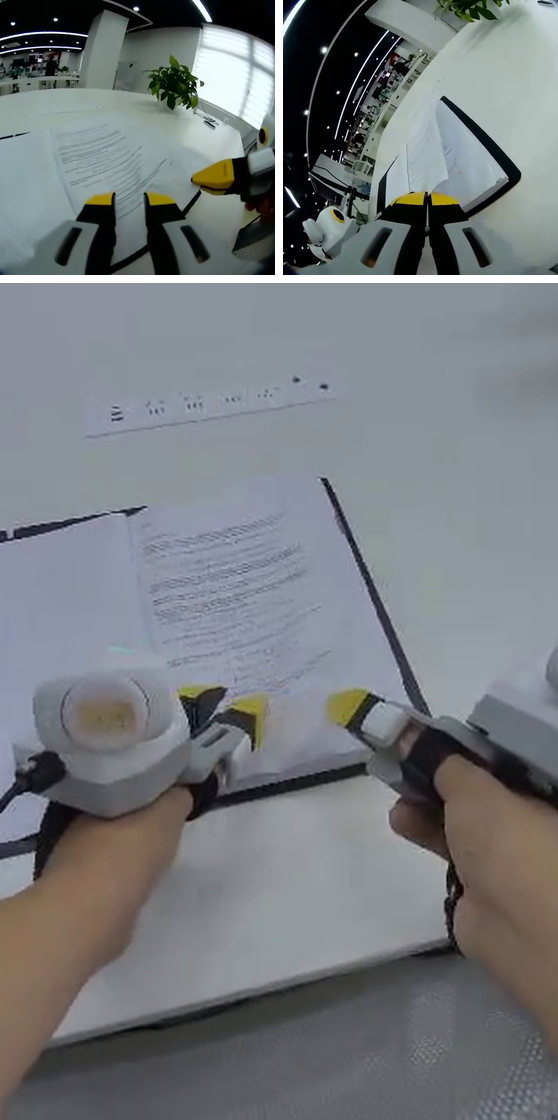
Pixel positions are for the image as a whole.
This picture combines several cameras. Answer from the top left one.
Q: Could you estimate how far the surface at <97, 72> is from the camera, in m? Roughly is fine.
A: 2.36 meters
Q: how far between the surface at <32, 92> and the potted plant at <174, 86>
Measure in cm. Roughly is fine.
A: 95 centimeters
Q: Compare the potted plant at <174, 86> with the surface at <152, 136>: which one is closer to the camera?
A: the surface at <152, 136>
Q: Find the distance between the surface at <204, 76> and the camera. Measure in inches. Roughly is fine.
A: 74 inches
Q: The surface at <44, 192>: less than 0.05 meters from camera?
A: no
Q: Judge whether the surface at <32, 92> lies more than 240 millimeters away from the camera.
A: yes
